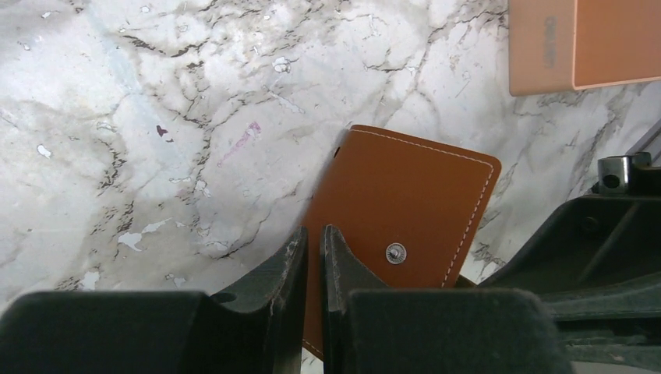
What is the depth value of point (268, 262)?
10.0 centimetres.
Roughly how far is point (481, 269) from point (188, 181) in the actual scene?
22.2 centimetres.
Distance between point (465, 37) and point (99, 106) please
20.7 centimetres.
